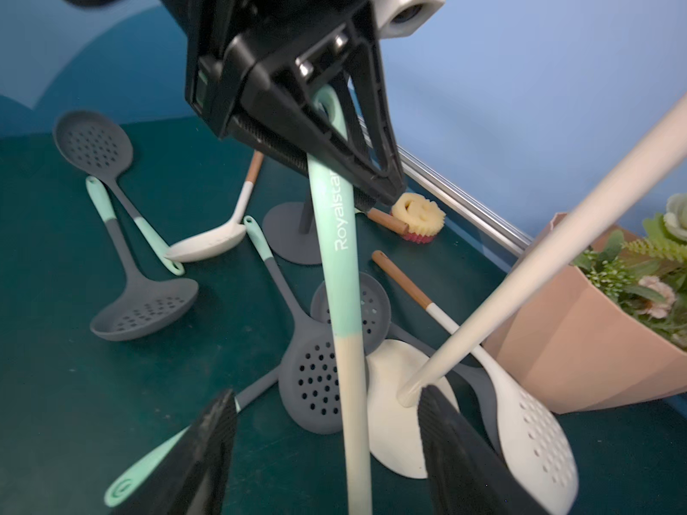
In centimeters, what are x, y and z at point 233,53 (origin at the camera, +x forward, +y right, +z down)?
(11.2, -4.6, -7.9)

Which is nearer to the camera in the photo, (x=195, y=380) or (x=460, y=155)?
(x=195, y=380)

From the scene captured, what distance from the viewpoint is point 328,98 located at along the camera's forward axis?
140 mm

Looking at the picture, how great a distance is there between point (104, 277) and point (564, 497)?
1.833 feet

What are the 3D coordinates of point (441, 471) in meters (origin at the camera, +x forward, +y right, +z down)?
(0.089, 0.027, 0.057)

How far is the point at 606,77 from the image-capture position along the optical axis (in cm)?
42.2

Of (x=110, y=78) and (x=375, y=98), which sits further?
(x=110, y=78)

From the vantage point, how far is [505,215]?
1.877 ft

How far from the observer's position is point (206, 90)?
0.139 metres

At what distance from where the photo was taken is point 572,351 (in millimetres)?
338

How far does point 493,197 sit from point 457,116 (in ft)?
0.523

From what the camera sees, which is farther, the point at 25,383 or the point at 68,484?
the point at 25,383

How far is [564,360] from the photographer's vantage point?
0.349 meters

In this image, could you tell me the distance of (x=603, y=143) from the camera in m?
0.450

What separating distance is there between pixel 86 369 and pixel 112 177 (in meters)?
0.307

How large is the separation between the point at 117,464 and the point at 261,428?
127 mm

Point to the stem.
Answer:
(353, 446)

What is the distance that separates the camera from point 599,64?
421 mm
